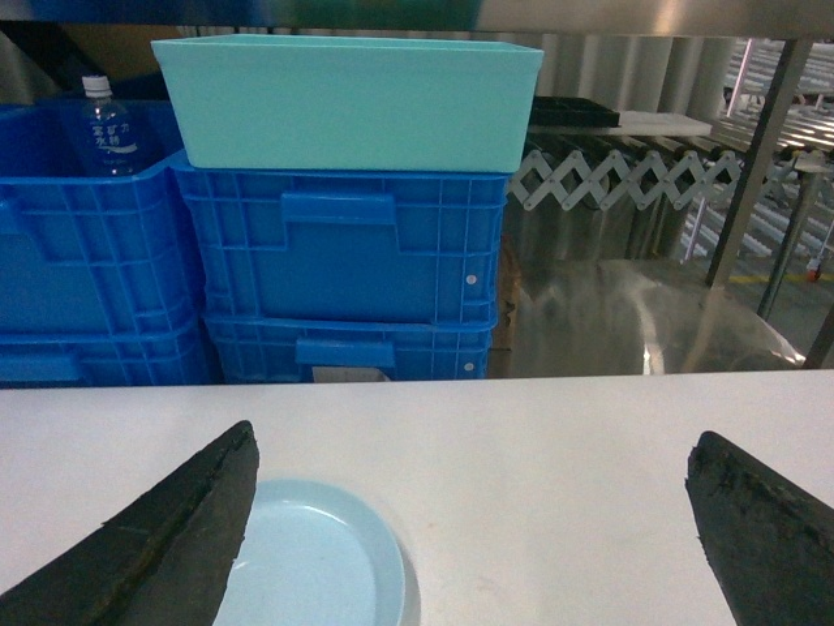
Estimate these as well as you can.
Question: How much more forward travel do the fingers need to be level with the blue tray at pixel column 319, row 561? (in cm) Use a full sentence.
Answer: Depth-wise, along the approach, the blue tray at pixel column 319, row 561 lies in front of the fingers by 15.4 centimetres.

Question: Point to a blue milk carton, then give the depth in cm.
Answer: I don't see a blue milk carton.

